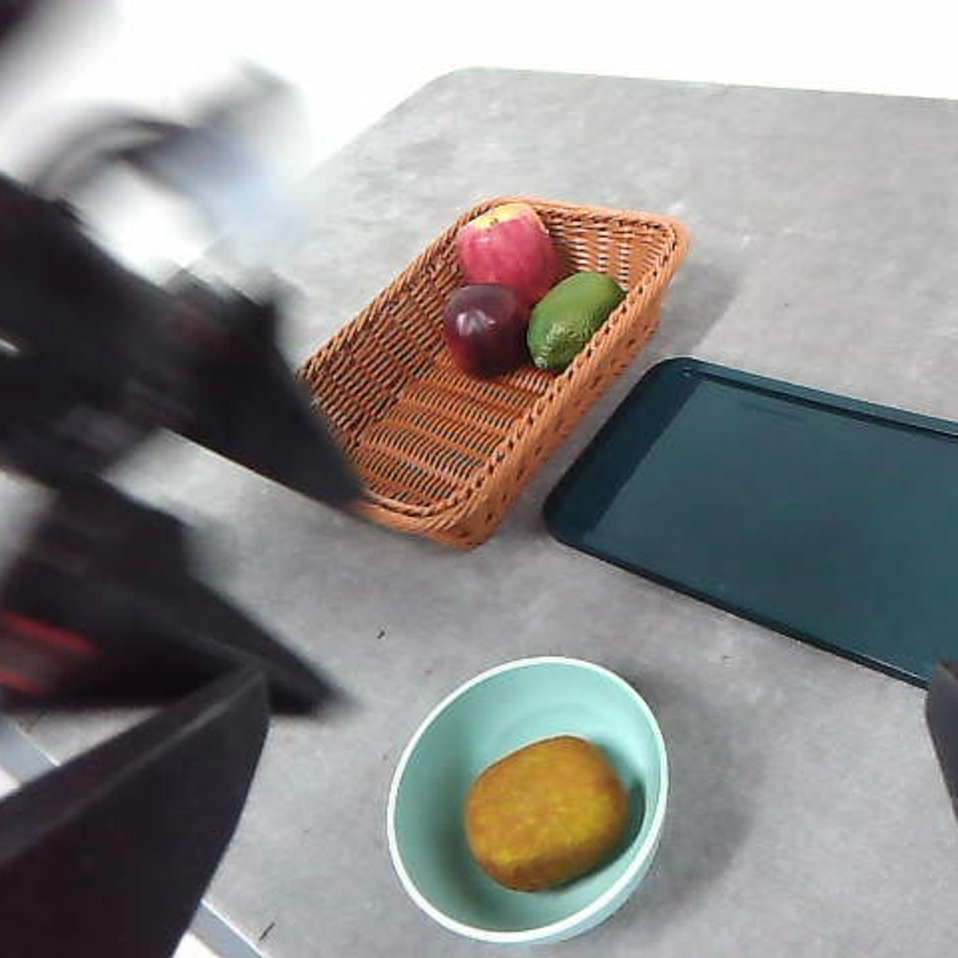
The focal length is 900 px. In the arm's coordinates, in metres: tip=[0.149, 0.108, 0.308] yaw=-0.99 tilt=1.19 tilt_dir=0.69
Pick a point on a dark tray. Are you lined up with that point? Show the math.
Dark tray: pixel (819, 507)
Going straight down, the gripper lands: below the image
Error right in the image ≈ 0.053 m
Error up in the image ≈ 0.281 m
Image right, in the arm's axes = (cos(yaw), sin(yaw)) = (cos(-0.99), sin(-0.99)) = (0.549, -0.836)
Image up, in the arm's axes = (-sin(yaw), cos(yaw)) = (0.836, 0.549)
Move = error right × image right + error up × image up = 0.053 × (0.549, -0.836) + 0.281 × (0.836, 0.549) = (0.264, 0.110) m
New position = tip + move = (0.149, 0.108) + (0.264, 0.110) = (0.413, 0.218) m
Length of the move = √(0.264² + 0.110²) = 0.286 m
Lined up (within 0.02 m)? 0.286 ≥ 0.02, so no
